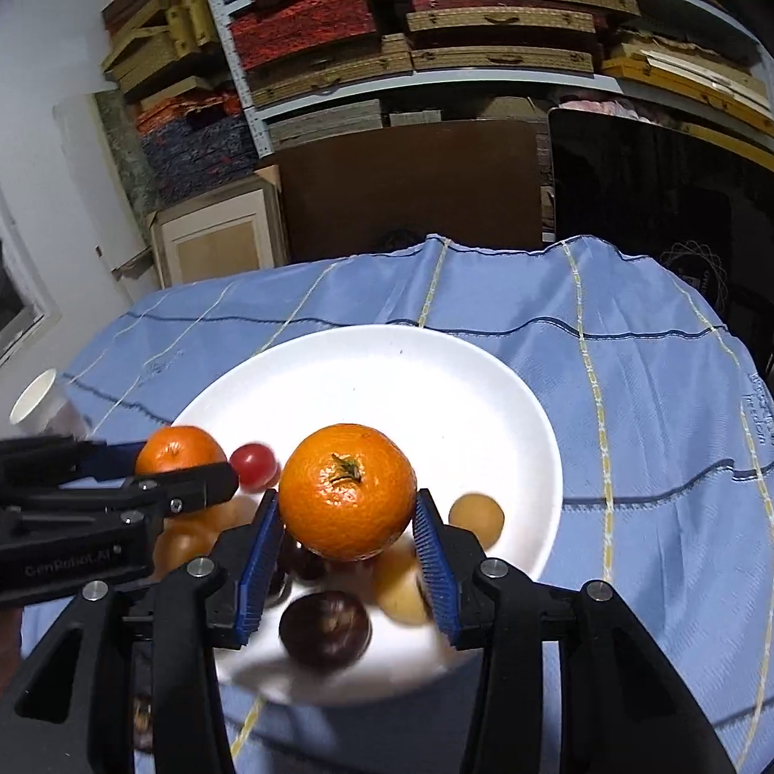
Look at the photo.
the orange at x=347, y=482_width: 0.04 m
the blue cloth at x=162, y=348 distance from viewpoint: 0.44 m
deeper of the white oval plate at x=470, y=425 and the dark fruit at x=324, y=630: the white oval plate
